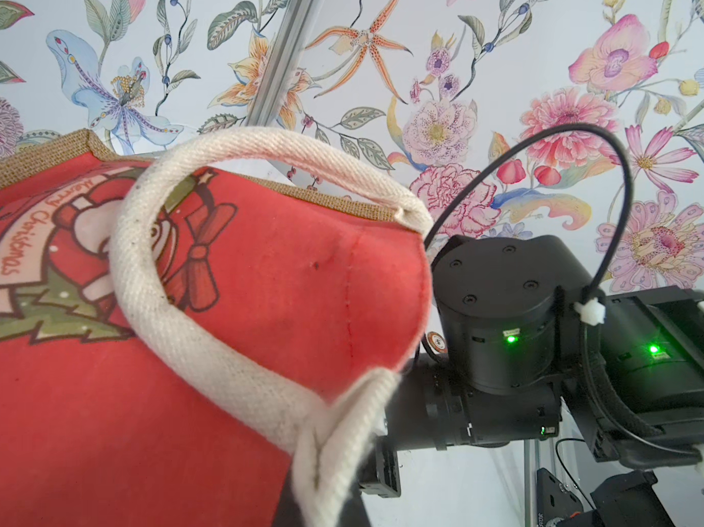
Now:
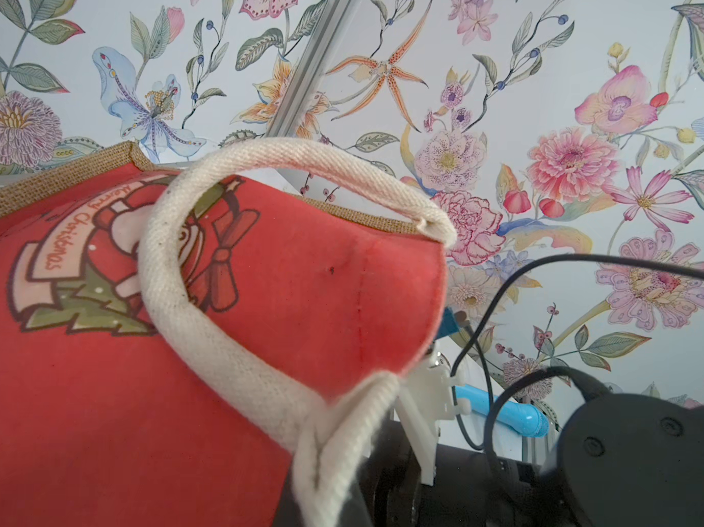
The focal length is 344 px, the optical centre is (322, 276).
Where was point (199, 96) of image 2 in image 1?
[170, 80]
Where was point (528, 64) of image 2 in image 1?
[517, 22]
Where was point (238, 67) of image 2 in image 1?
[210, 46]
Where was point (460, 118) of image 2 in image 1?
[448, 86]
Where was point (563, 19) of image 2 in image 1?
out of view
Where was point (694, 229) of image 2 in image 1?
[698, 189]
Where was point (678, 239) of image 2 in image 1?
[682, 199]
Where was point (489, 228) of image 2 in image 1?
[483, 201]
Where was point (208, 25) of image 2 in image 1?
[172, 0]
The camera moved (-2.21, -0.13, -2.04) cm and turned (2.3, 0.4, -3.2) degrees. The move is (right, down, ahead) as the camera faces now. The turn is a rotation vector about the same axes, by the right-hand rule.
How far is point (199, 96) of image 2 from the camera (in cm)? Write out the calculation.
Same point in image 1: (170, 80)
Lens distortion: small, but non-square pixels can throw off triangulation
Depth by eye ≈ 57.0 cm
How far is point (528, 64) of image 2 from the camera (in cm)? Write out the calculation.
Same point in image 1: (517, 22)
Lens distortion: small, but non-square pixels can throw off triangulation
Depth by eye ≈ 54.0 cm
